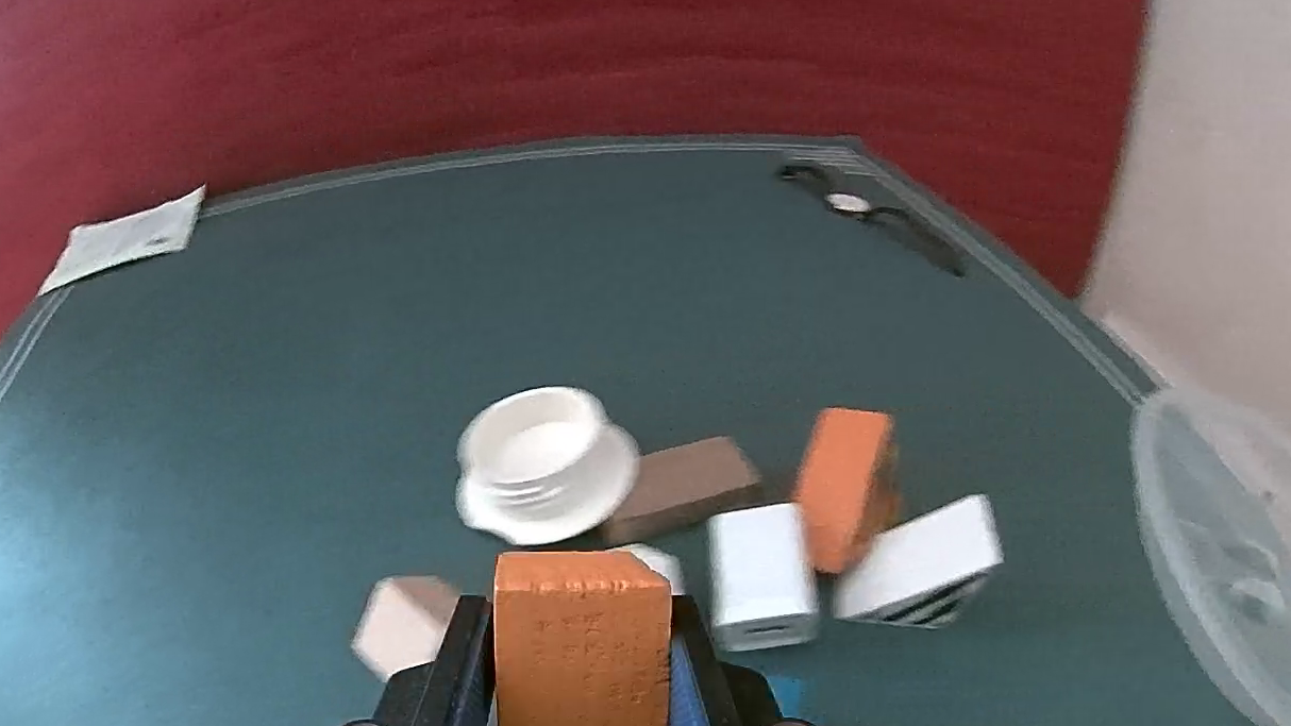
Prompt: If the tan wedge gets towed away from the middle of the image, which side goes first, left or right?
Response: Left.

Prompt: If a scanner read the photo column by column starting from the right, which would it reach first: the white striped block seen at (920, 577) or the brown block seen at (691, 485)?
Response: The white striped block.

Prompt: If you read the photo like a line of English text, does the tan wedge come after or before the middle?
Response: Before.

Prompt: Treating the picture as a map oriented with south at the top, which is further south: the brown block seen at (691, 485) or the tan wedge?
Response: The brown block.

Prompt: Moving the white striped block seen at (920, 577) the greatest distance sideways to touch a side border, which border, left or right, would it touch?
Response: Left.

